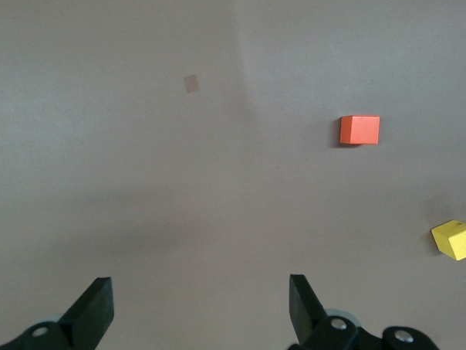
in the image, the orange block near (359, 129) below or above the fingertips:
Above.
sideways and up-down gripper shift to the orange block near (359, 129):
Right by 24.6 cm, up by 9.8 cm.
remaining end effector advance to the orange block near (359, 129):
35.8 cm.
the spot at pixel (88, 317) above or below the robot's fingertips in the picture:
Below.
